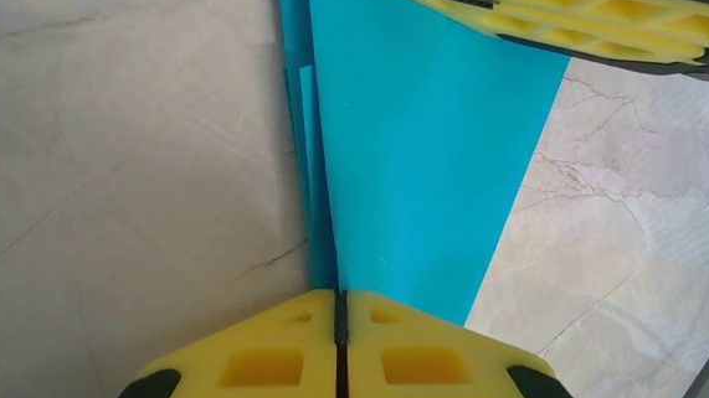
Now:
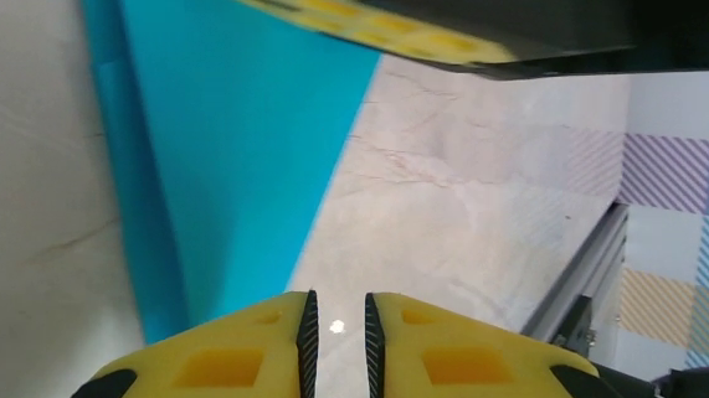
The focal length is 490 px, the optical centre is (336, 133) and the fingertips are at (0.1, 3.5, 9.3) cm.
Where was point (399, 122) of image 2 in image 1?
[571, 130]
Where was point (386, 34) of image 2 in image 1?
[598, 26]
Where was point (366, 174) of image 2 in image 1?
[539, 187]
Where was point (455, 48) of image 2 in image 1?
[701, 36]
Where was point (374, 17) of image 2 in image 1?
[600, 2]
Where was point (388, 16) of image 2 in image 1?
out of view
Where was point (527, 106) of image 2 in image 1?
[704, 108]
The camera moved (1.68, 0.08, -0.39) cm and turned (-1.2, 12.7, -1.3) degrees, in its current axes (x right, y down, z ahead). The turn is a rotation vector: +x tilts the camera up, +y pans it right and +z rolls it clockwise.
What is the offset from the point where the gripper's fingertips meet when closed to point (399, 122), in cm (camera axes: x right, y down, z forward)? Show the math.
Match in image 1: (571, 130)
Lens distortion: small
With the camera's turn undone = (571, 130) rotated by (1.2, -12.7, 1.3) degrees = (449, 124)
Disparity in x = 449 − 399 = 50 px
Pixels from centre = 449 − 336 = 113 px
Depth = (focal length × move right − pixels from centre × move ahead) / disparity = (490 × 1.68 − 113 × (-0.39)) / 50 = (823.2 − (-44.07)) / 50 = 867.27 / 50 = 17.3 cm
Right of the camera = (x − centre x) × depth / focal length = (399 − 336) × 17.3 / 490 = 2.2 cm
Down from the camera = (y − centre y) × depth / focal length = (122 − 133) × 17.3 / 490 = -0.4 cm
From the fingertips = (right, down, depth) − fingertips = (2.2, -0.4, 17.3) − (0.1, 3.5, 9.3) = (2.1, -3.9, 8.0) cm
If I closed now, would that point be between the fingertips? no
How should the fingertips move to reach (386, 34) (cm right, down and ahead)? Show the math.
Match in image 1: (598, 26)
Lens distortion: small
With the camera's turn undone = (598, 26) rotated by (1.2, -12.7, 1.3) degrees = (474, 29)
Disparity in x = 474 − 386 = 88 px
Pixels from centre = 474 − 336 = 138 px
Depth = (focal length × move right − pixels from centre × move ahead) / disparity = (490 × 1.68 − 138 × (-0.39)) / 88 = (823.2 − (-53.82)) / 88 = 877.02 / 88 = 10.0 cm
Right of the camera = (x − centre x) × depth / focal length = (386 − 336) × 10.0 / 490 = 1.0 cm
Down from the camera = (y − centre y) × depth / focal length = (34 − 133) × 10.0 / 490 = -2.0 cm
From the fingertips = (right, down, depth) − fingertips = (1.0, -2.0, 10.0) − (0.1, 3.5, 9.3) = (0.9, -5.5, 0.7) cm
If I closed now, would that point be between the fingertips? no
